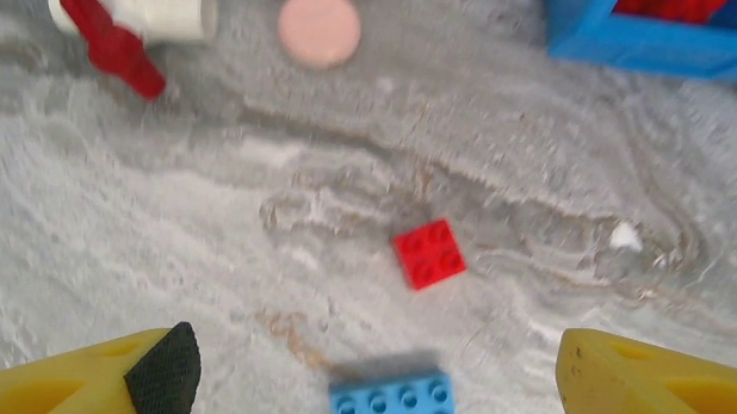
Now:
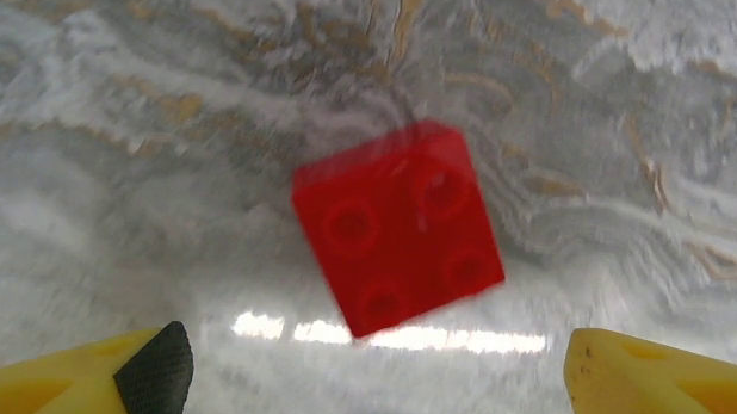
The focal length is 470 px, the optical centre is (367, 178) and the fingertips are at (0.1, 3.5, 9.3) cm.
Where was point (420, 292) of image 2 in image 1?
[439, 270]
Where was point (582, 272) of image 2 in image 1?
[503, 282]
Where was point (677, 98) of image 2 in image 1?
[526, 212]
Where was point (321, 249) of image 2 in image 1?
[405, 255]
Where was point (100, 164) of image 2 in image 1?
[324, 236]
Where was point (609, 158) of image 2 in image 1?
[504, 234]
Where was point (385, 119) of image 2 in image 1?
[420, 221]
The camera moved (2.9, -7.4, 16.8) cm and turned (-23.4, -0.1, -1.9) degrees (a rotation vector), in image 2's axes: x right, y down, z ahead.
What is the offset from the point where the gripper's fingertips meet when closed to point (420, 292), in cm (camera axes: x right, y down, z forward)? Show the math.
In image 1: (439, 270)
Lens distortion: small
Without the rotation = (439, 270) rotated by (23.4, 0.1, 1.9) degrees = (440, 78)
Shift in y = 78 - 292 = -214 px
Pixels from centre = 78 - 178 = -100 px
Depth = (focal length * move down - pixels from centre * move ahead) / shift = (470 * (-7.4) - (-100) * 16.8) / (-214) = (-3478 - (-1680)) / (-214) = -1798 / (-214) = 8.4 cm
Right of the camera = (x - centre x) * depth / focal length = (420 - 367) * 8.4 / 470 = 0.9 cm
Down from the camera = (y - centre y) * depth / focal length = (292 - 178) * 8.4 / 470 = 2.0 cm
From the fingertips = (right, down, depth) - fingertips = (0.9, 2.0, 8.4) - (0.1, 3.5, 9.3) = (0.8, -1.5, -0.9) cm
Between the fingers? maybe
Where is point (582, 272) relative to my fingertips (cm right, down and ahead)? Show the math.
In image 1: (503, 282)
Lens distortion: small
Without the rotation = (503, 282) rotated by (23.4, 0.1, 1.9) degrees = (503, 92)
Shift in y = 92 - 272 = -180 px
Pixels from centre = 92 - 178 = -86 px
Depth = (focal length * move down - pixels from centre * move ahead) / shift = (470 * (-7.4) - (-86) * 16.8) / (-180) = (-3478 - (-1444.8)) / (-180) = -2033.2 / (-180) = 11.3 cm
Right of the camera = (x - centre x) * depth / focal length = (582 - 367) * 11.3 / 470 = 5.2 cm
Down from the camera = (y - centre y) * depth / focal length = (272 - 178) * 11.3 / 470 = 2.3 cm
From the fingertips = (right, down, depth) - fingertips = (5.2, 2.3, 11.3) - (0.1, 3.5, 9.3) = (5.1, -1.2, 2.0) cm
Between the fingers? no
